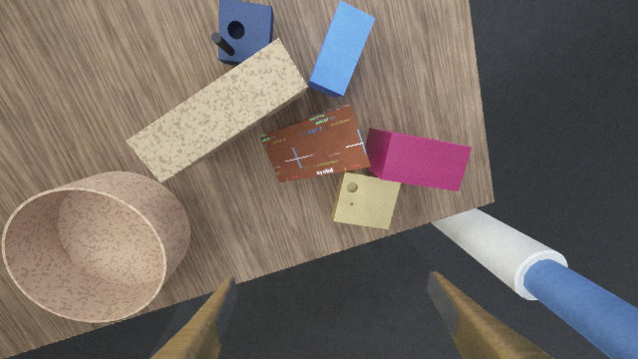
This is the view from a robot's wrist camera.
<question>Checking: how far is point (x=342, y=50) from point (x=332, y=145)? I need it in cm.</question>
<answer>10</answer>
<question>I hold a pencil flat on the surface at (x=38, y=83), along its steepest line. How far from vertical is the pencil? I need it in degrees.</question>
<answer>90</answer>
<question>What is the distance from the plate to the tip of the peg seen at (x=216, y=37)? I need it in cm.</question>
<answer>6</answer>
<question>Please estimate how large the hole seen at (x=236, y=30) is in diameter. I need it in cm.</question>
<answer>2</answer>
